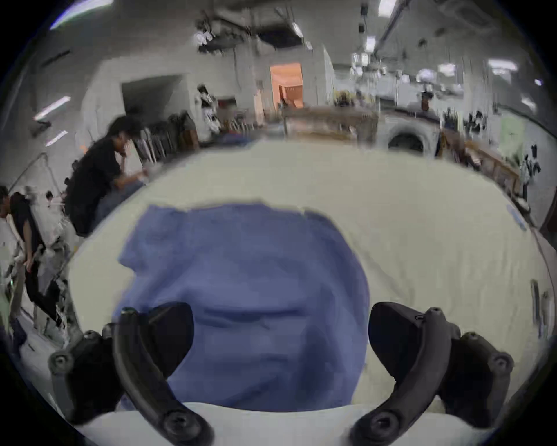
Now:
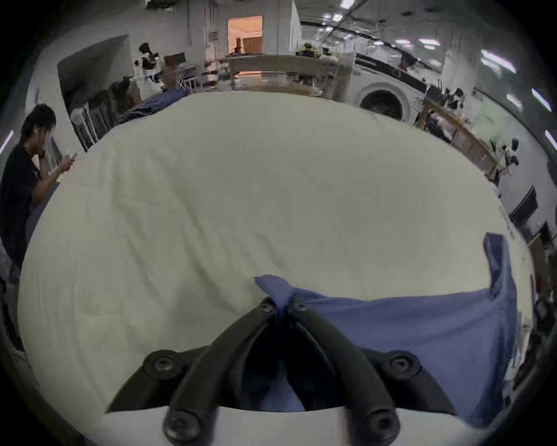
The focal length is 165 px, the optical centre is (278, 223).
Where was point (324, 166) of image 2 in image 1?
[356, 180]
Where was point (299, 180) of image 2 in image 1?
[344, 184]
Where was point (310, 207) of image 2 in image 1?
[350, 193]
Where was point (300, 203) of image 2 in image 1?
[345, 191]
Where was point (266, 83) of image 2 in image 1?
[311, 129]
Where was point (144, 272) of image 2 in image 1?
[278, 207]
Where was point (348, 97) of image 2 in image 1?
[378, 141]
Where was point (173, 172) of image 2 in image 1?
[281, 177]
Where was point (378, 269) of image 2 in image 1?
[382, 213]
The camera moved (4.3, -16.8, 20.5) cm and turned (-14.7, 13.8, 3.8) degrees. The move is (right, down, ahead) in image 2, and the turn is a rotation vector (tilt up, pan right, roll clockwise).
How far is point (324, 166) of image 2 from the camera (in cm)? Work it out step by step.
In image 1: (356, 180)
Lens distortion: too large to triangulate
Estimated depth ≈ 22.9 cm
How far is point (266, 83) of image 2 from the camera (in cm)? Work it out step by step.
In image 1: (311, 129)
Lens distortion: too large to triangulate
Estimated depth ≈ 119.3 cm
